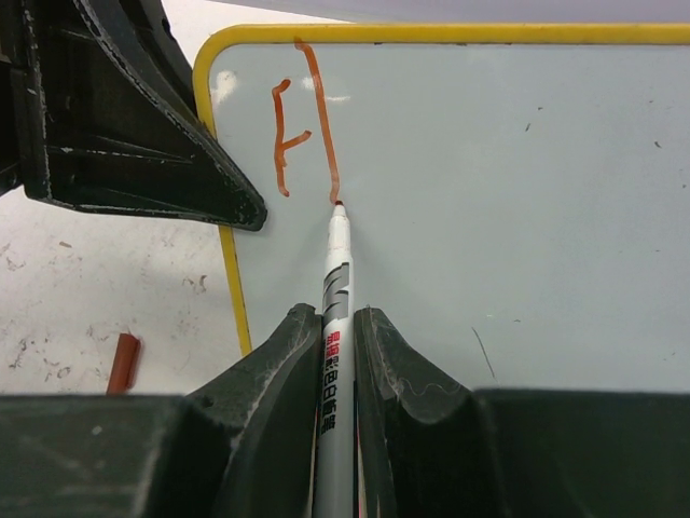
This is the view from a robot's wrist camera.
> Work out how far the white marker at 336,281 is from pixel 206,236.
Approximately 24.8 centimeters.
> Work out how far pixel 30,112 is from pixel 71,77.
Approximately 1.7 centimeters.
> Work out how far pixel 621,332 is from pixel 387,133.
Approximately 14.1 centimeters.
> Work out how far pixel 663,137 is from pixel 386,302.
Approximately 12.2 centimeters.
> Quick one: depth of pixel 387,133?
16.9 centimeters.
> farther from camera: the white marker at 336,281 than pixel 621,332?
no
